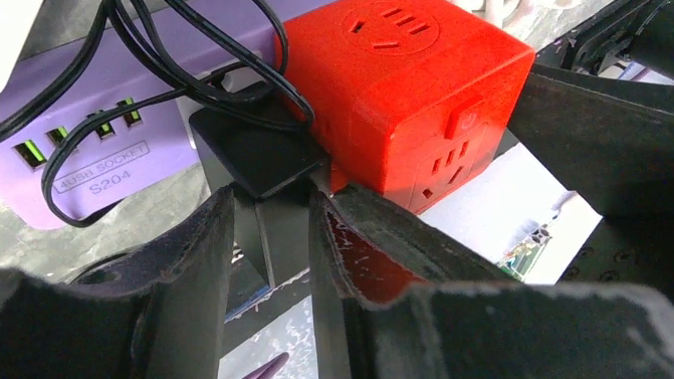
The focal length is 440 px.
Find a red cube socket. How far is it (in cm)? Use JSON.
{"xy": [407, 72], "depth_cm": 12.4}
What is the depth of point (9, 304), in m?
0.033
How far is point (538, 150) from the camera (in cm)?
16.1
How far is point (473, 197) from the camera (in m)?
0.456
